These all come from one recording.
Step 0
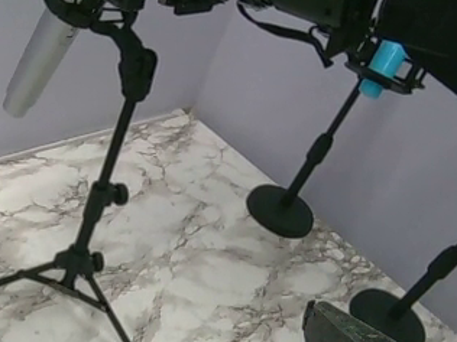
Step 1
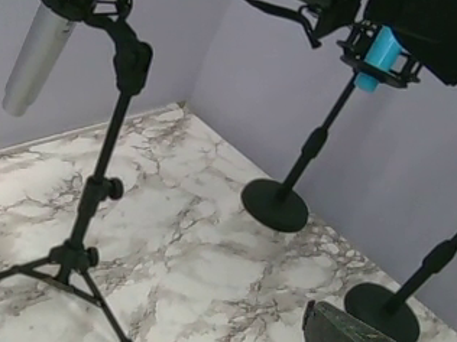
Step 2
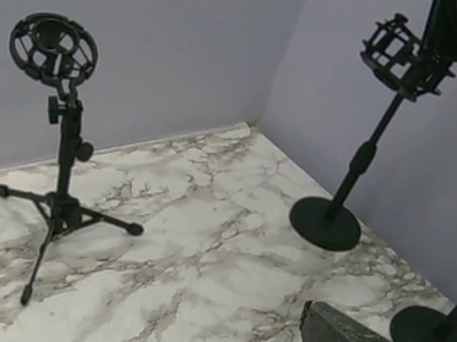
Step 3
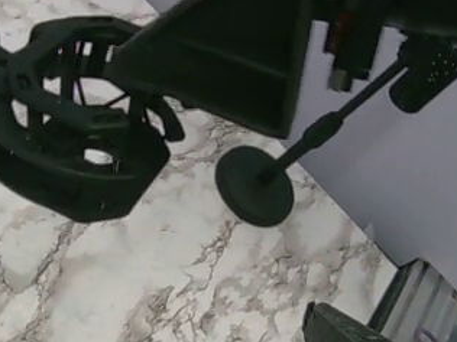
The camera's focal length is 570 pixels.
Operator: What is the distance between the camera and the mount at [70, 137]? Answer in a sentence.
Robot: The range from the camera to the mount at [70, 137] is 227 millimetres.
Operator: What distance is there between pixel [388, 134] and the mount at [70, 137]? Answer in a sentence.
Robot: Measured in 3D, the distance from pixel [388, 134] to the mount at [70, 137] is 602 millimetres.
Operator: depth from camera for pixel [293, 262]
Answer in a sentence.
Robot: Seen from the camera, pixel [293, 262] lies at a depth of 692 millimetres.
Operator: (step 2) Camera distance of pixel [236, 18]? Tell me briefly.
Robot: From the lens, pixel [236, 18] is about 907 millimetres away.
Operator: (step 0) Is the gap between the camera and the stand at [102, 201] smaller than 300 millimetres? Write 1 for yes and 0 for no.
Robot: 0
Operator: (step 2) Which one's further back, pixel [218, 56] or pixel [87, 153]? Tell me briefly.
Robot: For pixel [218, 56] versus pixel [87, 153], the deeper object is pixel [218, 56].
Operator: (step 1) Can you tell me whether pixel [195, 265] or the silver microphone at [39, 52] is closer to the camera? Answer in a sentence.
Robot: Between pixel [195, 265] and the silver microphone at [39, 52], the lens is nearest to the silver microphone at [39, 52].
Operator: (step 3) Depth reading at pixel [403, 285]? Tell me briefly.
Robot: Pixel [403, 285] has a depth from the camera of 788 millimetres.
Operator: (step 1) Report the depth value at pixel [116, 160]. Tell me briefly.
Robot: The distance between the lens and pixel [116, 160] is 828 millimetres.
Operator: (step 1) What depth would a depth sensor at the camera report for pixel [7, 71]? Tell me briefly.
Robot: Along the camera's viewing axis, pixel [7, 71] is 686 millimetres out.
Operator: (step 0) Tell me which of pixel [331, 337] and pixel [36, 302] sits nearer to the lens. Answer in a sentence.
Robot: When pixel [331, 337] and pixel [36, 302] are compared by distance to the camera, the closer is pixel [331, 337].
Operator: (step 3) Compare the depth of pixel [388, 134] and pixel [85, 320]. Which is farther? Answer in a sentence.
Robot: Measured from the camera, the farther of pixel [388, 134] and pixel [85, 320] is pixel [388, 134].
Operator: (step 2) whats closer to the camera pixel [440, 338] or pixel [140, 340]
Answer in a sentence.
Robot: Out of pixel [440, 338] and pixel [140, 340], closest to the camera is pixel [140, 340].
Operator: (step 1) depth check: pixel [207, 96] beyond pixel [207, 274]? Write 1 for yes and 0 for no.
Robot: 1
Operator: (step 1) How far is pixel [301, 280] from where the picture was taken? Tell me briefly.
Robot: The camera is separated from pixel [301, 280] by 788 millimetres.
